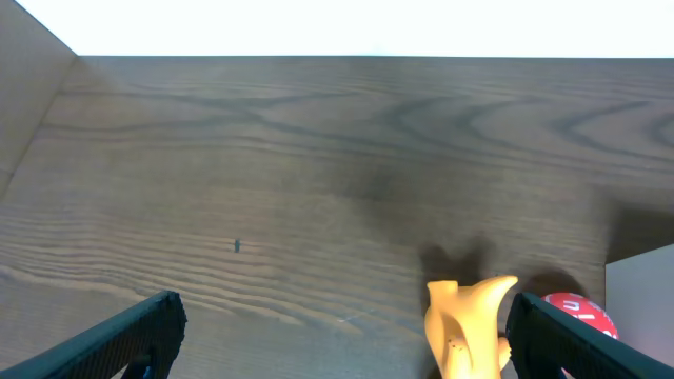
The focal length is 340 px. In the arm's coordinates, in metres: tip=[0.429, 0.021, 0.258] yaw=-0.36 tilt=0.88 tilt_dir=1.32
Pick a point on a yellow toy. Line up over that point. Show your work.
Yellow toy: pixel (470, 322)
Spot straight below the gripper: (370, 333)
Gap right in the image ≈ 0.081 m
Gap up in the image ≈ 0.007 m
Image right, in the arm's axes = (cos(yaw), sin(yaw)) = (cos(-0.36), sin(-0.36)) = (0.936, -0.352)
Image up, in the arm's axes = (-sin(yaw), cos(yaw)) = (0.352, 0.936)
Move = gap right * image right + gap up * image up = 0.081 * (0.936, -0.352) + 0.007 * (0.352, 0.936) = (0.078, -0.022) m
New position = tip + move = (0.429, 0.021) + (0.078, -0.022) = (0.507, -0.001) m
Distance to move = sqrt(0.078^2 + (-0.022)^2) = 0.081 m
Lined up to begin with (within 0.02 m)? 0.081 >= 0.02, so no
